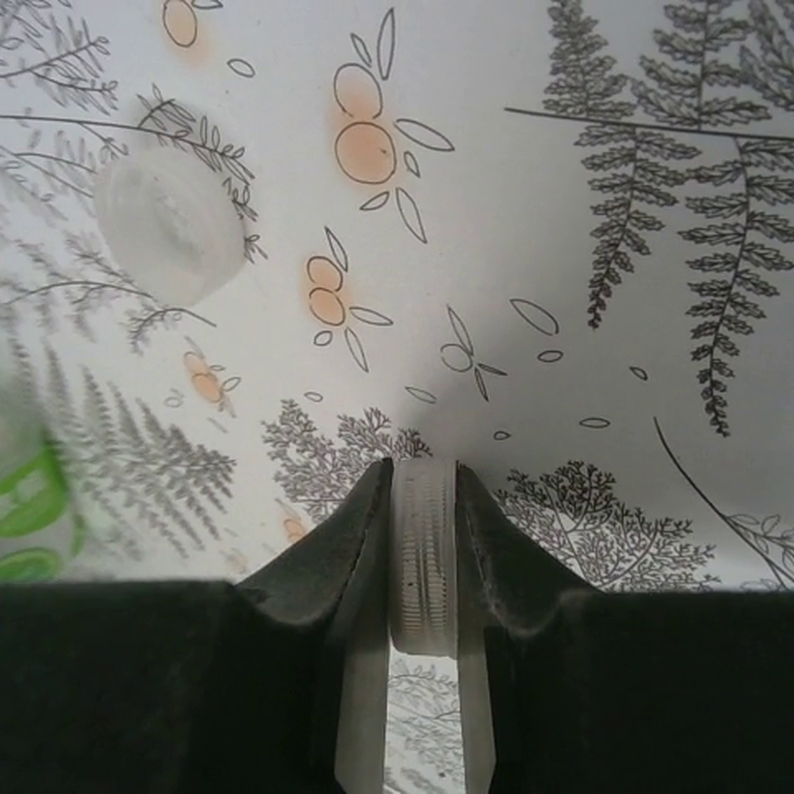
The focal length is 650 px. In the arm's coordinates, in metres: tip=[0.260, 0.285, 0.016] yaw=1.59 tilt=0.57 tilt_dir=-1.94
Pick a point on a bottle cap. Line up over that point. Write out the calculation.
Bottle cap: at (425, 581)
Going straight down, the gripper lands at: (433, 466)
Gap right in the picture ≈ 0.015 m
Gap up in the picture ≈ -0.001 m
Picture right, in the arm's axes = (cos(yaw), sin(yaw)) = (cos(1.59), sin(1.59)) = (-0.019, 1.000)
Picture up, in the arm's axes = (-sin(yaw), cos(yaw)) = (-1.000, -0.019)
Move = gap right · picture right + gap up · picture up = 0.015 · (-0.019, 1.000) + (-0.001) · (-1.000, -0.019) = (0.001, 0.015) m
Target = tip + move = (0.260, 0.285) + (0.001, 0.015) = (0.261, 0.300) m
Length of the move = √(0.001² + 0.015²) = 0.015 m
Lined up already (within 0.02 m)? 0.015 < 0.02, so yes
